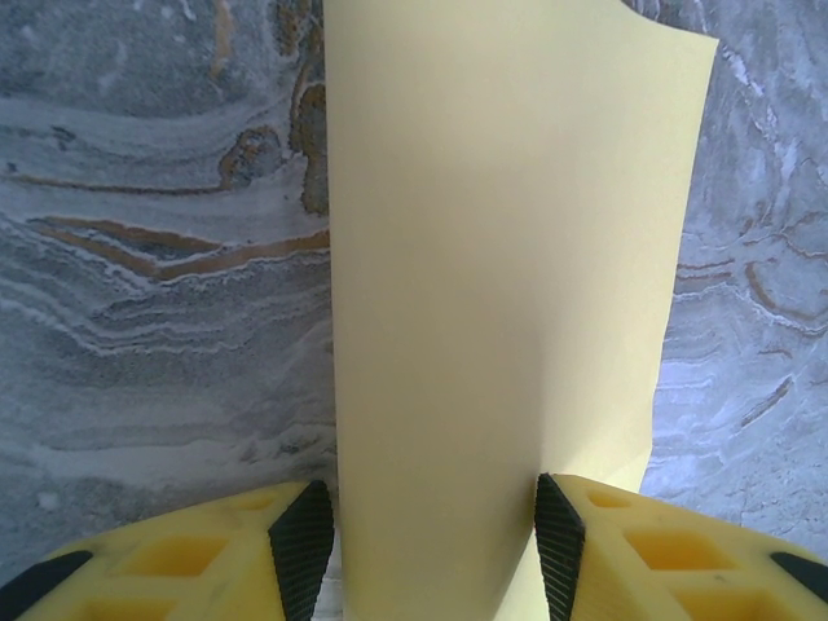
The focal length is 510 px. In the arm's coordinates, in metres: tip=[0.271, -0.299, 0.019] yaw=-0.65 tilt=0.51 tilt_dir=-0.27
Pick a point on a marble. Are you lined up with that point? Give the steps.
Marble: pixel (168, 365)
Where the gripper would land: (423, 497)
Gap right in the image ≈ -0.039 m
Gap up in the image ≈ 0.032 m
Image right, in the arm's axes = (cos(yaw), sin(yaw)) = (cos(-0.65), sin(-0.65)) = (0.796, -0.605)
Image up, in the arm's axes = (-sin(yaw), cos(yaw)) = (0.605, 0.796)
Move = gap right * image right + gap up * image up = -0.039 * (0.796, -0.605) + 0.032 * (0.605, 0.796) = (-0.012, 0.049) m
Target = tip + move = (0.271, -0.299) + (-0.012, 0.049) = (0.259, -0.250) m
Length of the move = sqrt((-0.012)^2 + 0.049^2) = 0.050 m
Lined up (within 0.02 m)? 0.050 >= 0.02, so no
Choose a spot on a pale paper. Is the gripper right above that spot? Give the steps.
Pale paper: pixel (512, 139)
Where the gripper would land: (423, 497)
Gap right in the image ≈ 0.017 m
Gap up in the image ≈ 0.064 m
Image right, in the arm's axes = (cos(yaw), sin(yaw)) = (cos(-0.65), sin(-0.65)) = (0.796, -0.605)
Image up, in the arm's axes = (-sin(yaw), cos(yaw)) = (0.605, 0.796)
Move = gap right * image right + gap up * image up = 0.017 * (0.796, -0.605) + 0.064 * (0.605, 0.796) = (0.052, 0.041) m
Target = tip + move = (0.271, -0.299) + (0.052, 0.041) = (0.323, -0.258) m
Length of the move = sqrt(0.052^2 + 0.041^2) = 0.066 m
Lined up (within 0.02 m)? 0.066 >= 0.02, so no
